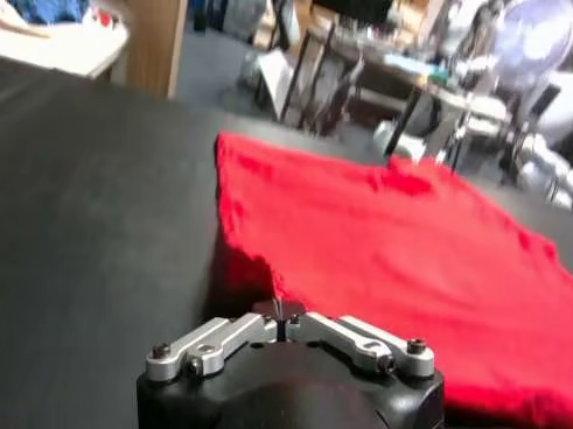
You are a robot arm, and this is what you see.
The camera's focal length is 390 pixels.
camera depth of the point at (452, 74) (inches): 102
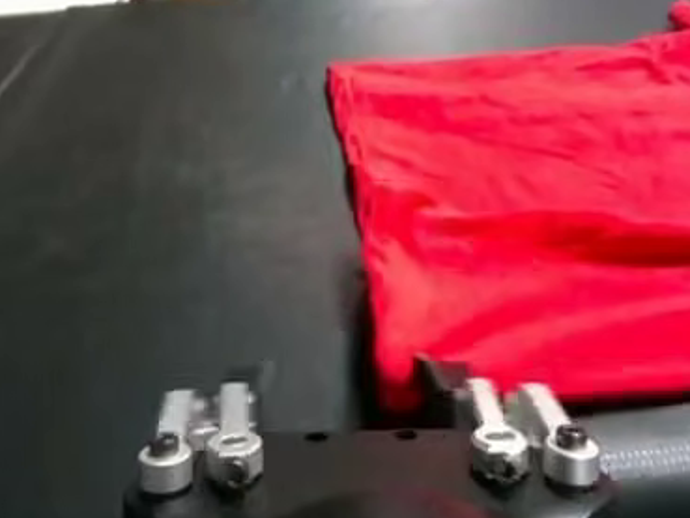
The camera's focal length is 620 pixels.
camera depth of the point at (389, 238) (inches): 12
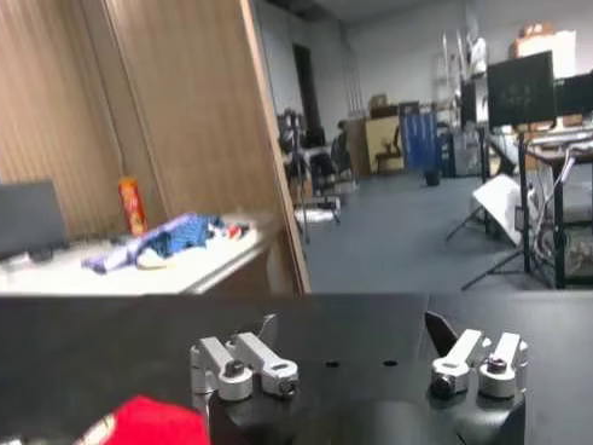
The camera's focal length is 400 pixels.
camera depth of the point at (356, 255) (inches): 127
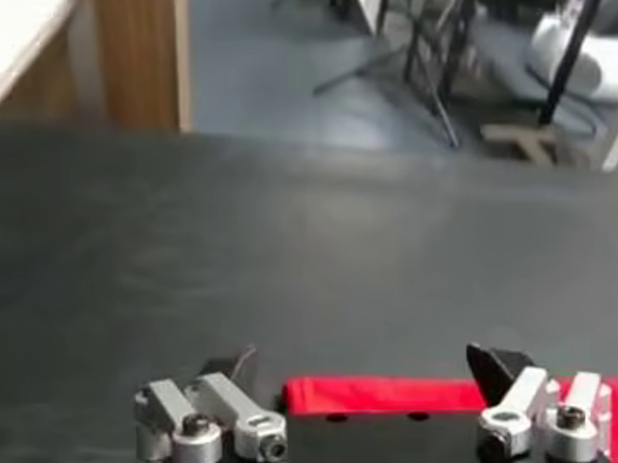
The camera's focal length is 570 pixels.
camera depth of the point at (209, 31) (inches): 103
